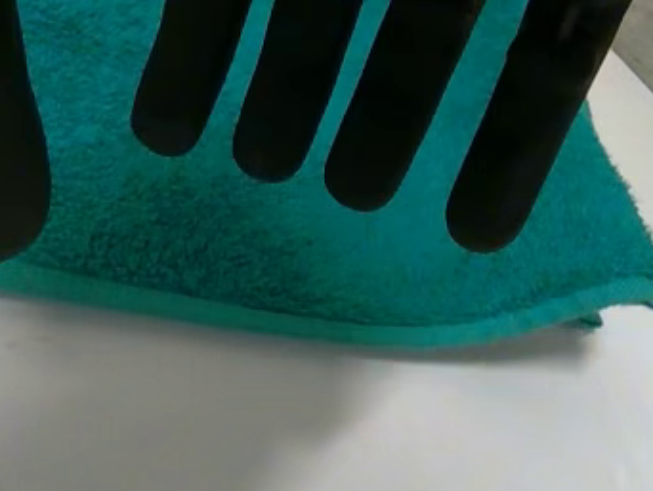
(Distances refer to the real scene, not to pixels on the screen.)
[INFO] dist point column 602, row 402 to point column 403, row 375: 8.5 centimetres
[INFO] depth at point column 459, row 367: 22.6 centimetres
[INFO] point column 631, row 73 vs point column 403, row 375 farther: Point column 631, row 73
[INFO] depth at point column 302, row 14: 14.6 centimetres
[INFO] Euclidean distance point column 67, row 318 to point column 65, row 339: 0.6 centimetres
